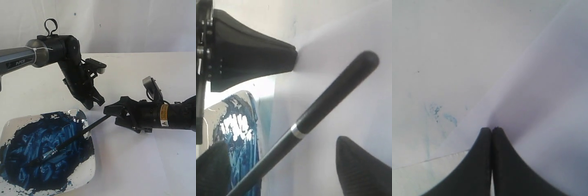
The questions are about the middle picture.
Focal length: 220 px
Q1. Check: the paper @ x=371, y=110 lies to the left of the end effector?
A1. No.

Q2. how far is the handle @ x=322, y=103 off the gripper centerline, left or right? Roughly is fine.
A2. 2 cm to the right.

